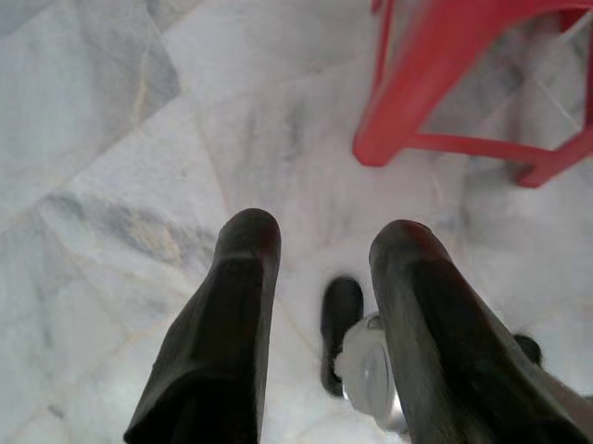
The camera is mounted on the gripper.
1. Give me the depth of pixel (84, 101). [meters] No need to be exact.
0.71 meters, roughly.
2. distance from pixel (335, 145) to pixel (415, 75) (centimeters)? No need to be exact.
Looks like 28 centimeters.
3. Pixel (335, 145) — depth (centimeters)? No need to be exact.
I'd say 67 centimeters.
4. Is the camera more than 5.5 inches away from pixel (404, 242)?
no
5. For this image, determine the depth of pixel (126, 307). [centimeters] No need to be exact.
Roughly 66 centimeters from the viewpoint.
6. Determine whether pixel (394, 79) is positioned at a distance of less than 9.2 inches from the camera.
no
